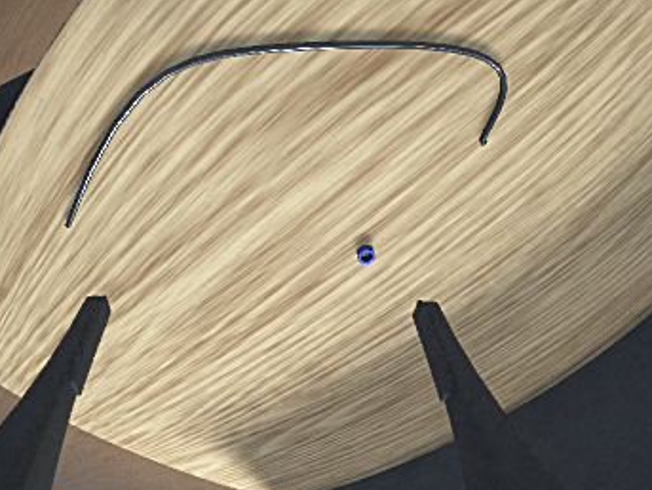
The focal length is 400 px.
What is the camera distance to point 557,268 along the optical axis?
34.7 centimetres

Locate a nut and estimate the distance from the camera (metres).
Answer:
[365,249], 0.289 metres

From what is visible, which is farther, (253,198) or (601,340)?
(601,340)

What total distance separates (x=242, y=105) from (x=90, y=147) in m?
0.104

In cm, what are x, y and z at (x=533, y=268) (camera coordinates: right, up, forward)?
(19.7, -2.3, 34.0)

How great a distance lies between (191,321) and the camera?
1.056 feet

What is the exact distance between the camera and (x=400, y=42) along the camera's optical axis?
20.5cm

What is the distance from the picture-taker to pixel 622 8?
20.1cm

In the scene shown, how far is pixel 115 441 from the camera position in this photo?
18.11 inches

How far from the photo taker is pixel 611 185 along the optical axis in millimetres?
295

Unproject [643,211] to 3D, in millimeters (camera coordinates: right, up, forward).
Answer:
(336, 31, 323)

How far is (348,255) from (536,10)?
0.731 feet

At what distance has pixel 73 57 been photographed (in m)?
0.180

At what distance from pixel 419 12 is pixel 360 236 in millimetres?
160

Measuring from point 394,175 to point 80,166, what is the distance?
0.212m

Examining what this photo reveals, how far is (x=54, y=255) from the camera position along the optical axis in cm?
26.1
